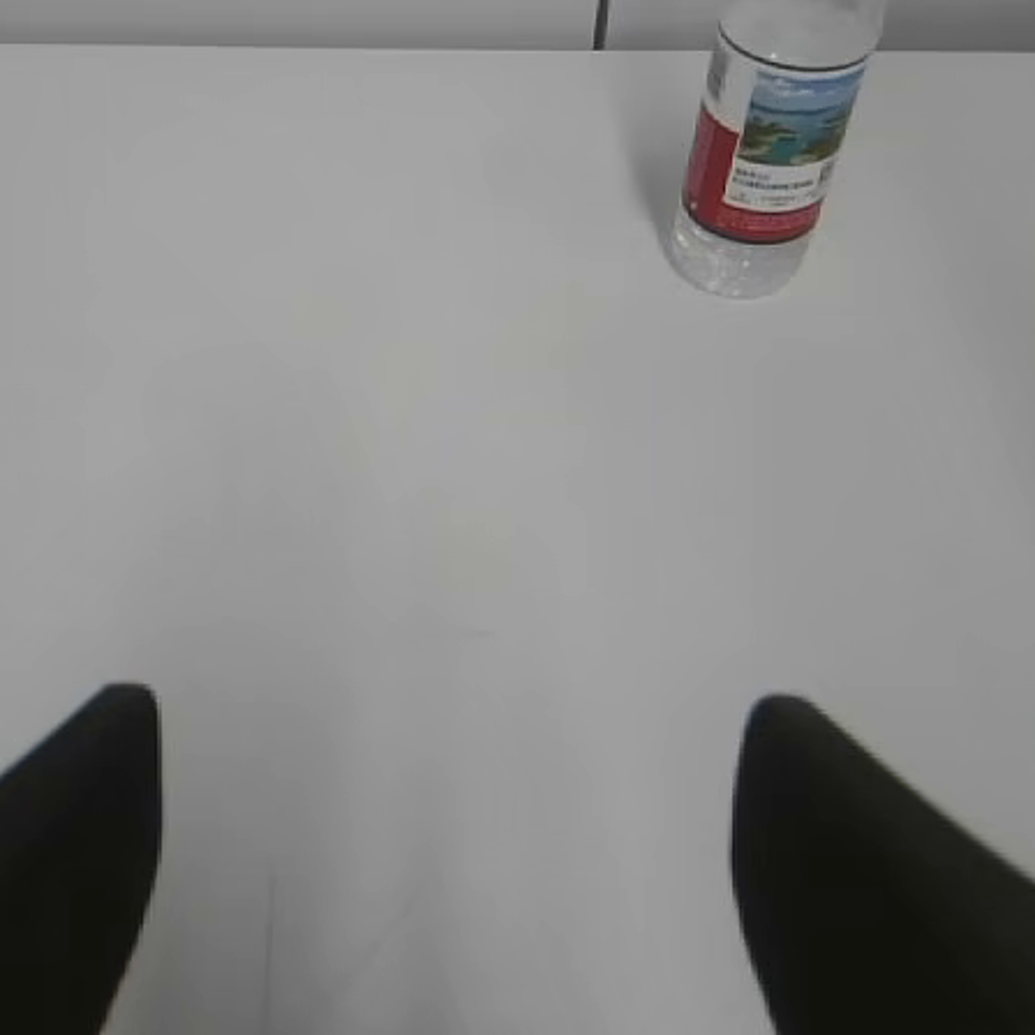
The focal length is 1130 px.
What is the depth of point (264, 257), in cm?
57.1
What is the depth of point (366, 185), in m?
0.616
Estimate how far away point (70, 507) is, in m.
0.456
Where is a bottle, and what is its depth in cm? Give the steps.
Location: (795, 42)
Opposite edges: (708, 80), (846, 126)
Apparent size = √((846 - 708)² + (126 - 80)²) = 145 px
Real size ≈ 6.4 cm
Distance from the camera = focal length · real size / apparent size = 1130 · 6.4 / 145 = 49.9 cm
